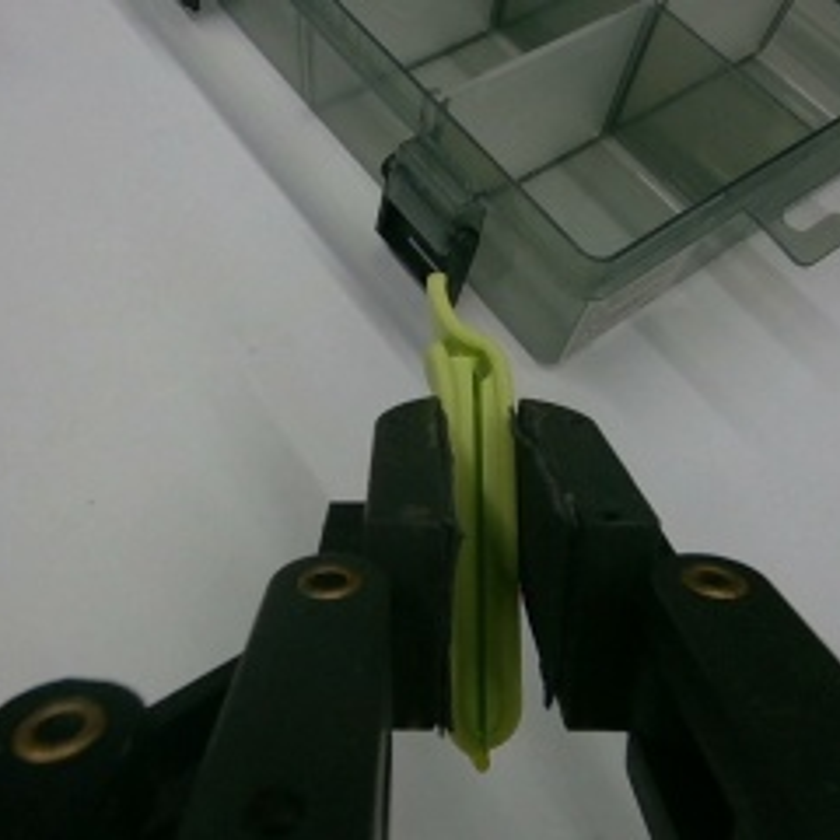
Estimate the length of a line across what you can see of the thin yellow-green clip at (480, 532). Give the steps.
Physical span ~ 4.7 cm
Opposite edges: (467, 328), (495, 747)
Apparent span = sqrt((495 - 467)**2 + (747 - 328)**2) = 420 px
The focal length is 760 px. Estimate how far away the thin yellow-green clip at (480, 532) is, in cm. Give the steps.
Depth = focal length * physical span / apparent span = 760 * 4.7 / 420 = 8.5 cm
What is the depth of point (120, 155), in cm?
19.1
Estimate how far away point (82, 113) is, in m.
0.196
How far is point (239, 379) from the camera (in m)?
0.166
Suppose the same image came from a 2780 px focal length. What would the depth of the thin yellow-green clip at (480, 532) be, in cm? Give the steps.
Depth = focal length * physical span / apparent span = 2780 * 4.7 / 420 = 31.1 cm
